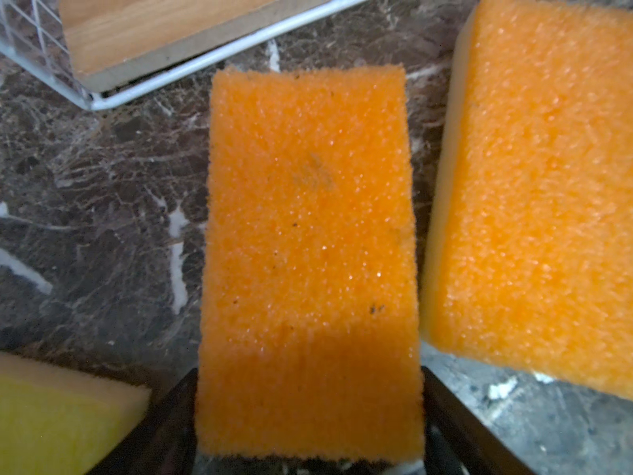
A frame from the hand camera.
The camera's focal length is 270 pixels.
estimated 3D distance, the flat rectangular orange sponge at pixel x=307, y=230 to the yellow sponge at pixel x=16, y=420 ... 10.8 centimeters
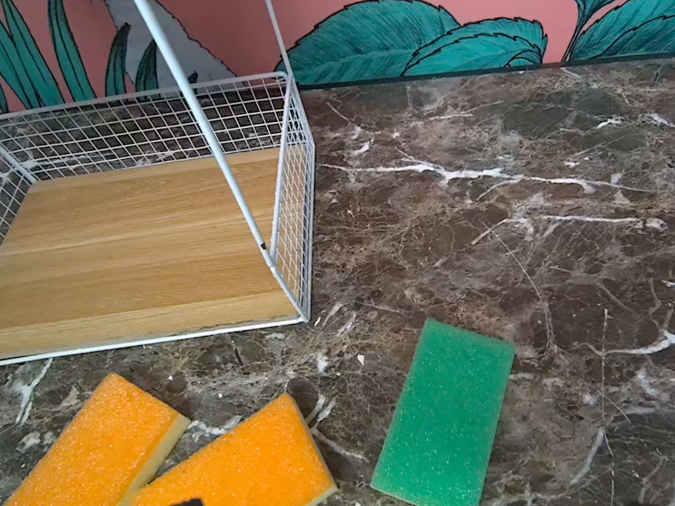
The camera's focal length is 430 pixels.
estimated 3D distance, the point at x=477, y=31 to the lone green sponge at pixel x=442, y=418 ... 42.4 centimeters
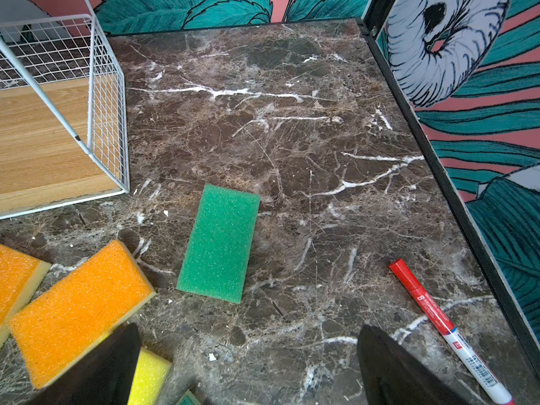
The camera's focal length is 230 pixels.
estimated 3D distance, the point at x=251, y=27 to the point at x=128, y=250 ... 41.2 centimeters
